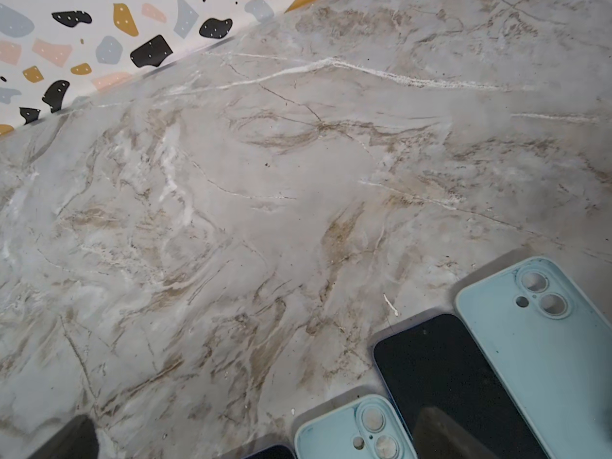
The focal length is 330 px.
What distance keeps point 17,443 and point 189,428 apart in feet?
0.509

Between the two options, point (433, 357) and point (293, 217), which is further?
point (293, 217)

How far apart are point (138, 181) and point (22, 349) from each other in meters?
0.197

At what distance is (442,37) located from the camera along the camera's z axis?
42.1 centimetres

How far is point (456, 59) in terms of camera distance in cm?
40.2

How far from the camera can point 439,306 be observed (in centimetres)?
27.7

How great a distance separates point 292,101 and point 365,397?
0.302m

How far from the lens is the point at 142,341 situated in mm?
270

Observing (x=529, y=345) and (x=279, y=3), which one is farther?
(x=279, y=3)

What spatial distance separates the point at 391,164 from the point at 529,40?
20.9 cm

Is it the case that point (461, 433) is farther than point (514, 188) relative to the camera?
No

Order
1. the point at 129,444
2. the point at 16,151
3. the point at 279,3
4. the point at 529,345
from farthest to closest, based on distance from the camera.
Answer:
the point at 279,3, the point at 16,151, the point at 529,345, the point at 129,444

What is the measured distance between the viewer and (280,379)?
0.833 ft

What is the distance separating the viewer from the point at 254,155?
1.183 feet

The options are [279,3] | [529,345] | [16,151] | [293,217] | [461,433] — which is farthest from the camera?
[279,3]

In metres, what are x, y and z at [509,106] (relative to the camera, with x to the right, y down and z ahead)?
(0.194, -0.111, 0.365)

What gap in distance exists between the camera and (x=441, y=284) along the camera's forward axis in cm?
28.5

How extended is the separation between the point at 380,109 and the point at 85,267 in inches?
13.85

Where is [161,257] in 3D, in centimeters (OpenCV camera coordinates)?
(-14.6, 2.7, 30.9)

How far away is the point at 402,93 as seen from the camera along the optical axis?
0.386m

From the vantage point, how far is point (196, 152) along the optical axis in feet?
1.213

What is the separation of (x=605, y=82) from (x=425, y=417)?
1.339ft

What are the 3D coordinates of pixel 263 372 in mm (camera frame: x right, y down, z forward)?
(-36, 108, 257)
